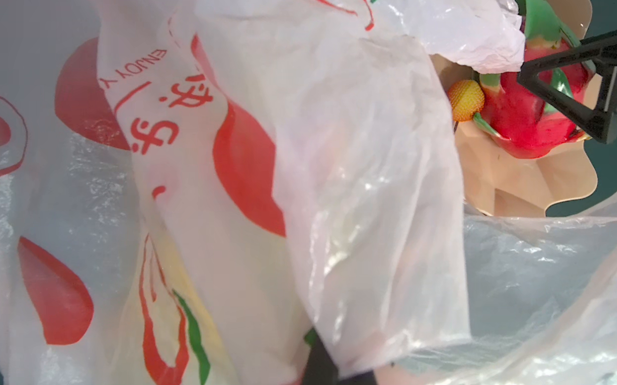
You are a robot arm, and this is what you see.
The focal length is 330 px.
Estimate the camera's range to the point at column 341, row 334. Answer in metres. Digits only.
0.080
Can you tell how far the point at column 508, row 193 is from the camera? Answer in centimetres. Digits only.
33.7
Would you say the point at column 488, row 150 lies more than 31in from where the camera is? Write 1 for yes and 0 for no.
0
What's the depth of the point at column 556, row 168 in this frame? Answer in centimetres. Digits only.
33.2
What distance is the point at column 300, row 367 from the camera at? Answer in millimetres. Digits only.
87
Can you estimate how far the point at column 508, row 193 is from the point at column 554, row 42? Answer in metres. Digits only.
0.144
